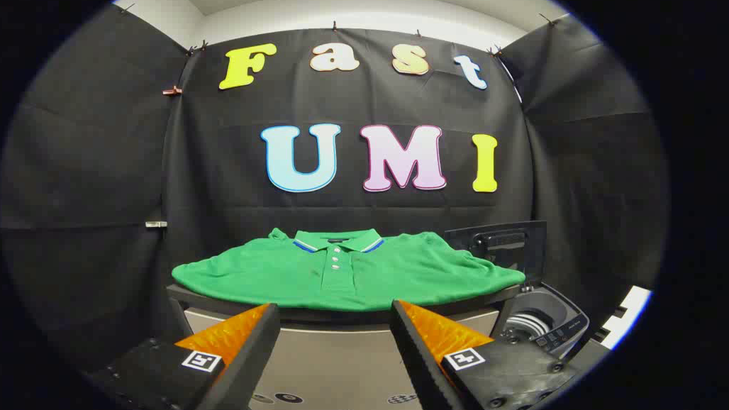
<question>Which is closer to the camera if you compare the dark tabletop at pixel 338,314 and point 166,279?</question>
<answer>Closer: the dark tabletop at pixel 338,314</answer>
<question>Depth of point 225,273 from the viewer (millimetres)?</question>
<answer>Point 225,273 sits about 221 millimetres away.</answer>
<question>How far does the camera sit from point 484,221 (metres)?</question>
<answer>Roughly 0.992 metres.</answer>
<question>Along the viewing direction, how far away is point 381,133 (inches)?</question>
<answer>I'd say 36.0 inches.</answer>
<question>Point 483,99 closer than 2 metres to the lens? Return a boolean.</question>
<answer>True</answer>
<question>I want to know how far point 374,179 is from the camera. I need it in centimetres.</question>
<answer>Roughly 92.4 centimetres from the viewpoint.</answer>
